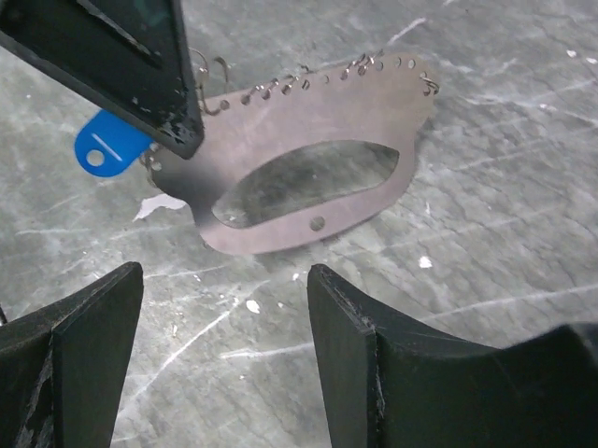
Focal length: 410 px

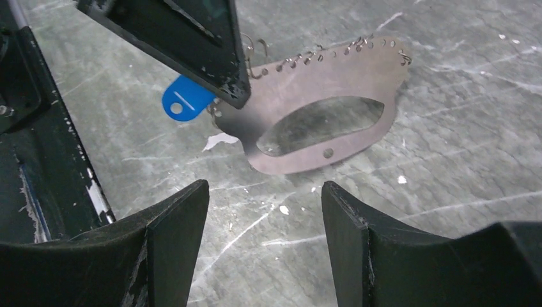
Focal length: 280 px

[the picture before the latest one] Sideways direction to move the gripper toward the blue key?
left
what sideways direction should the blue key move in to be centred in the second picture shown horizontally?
right
